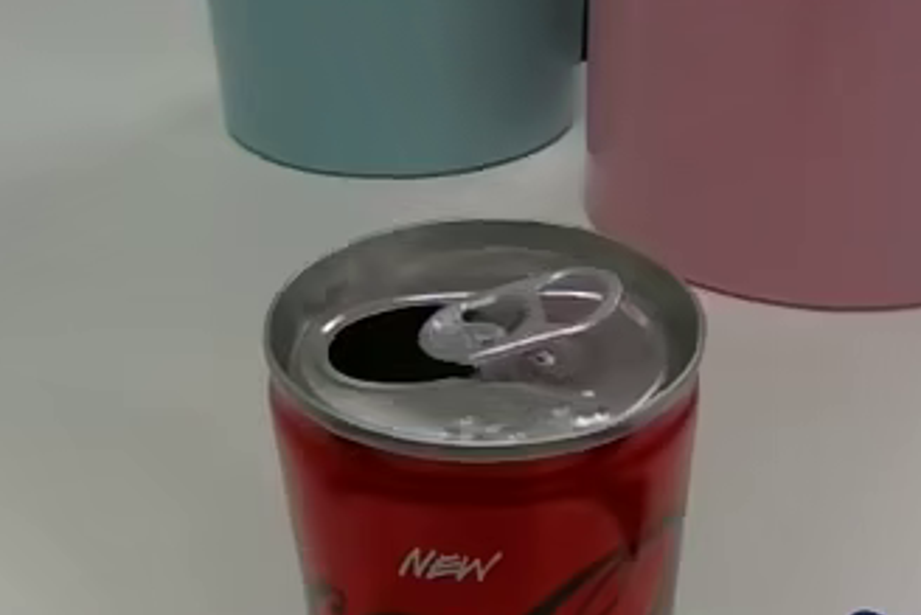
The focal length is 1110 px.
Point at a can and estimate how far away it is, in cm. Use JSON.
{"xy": [487, 484], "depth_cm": 11.4}
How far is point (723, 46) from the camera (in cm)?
30.1
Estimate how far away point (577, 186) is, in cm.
40.5
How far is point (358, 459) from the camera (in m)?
0.117
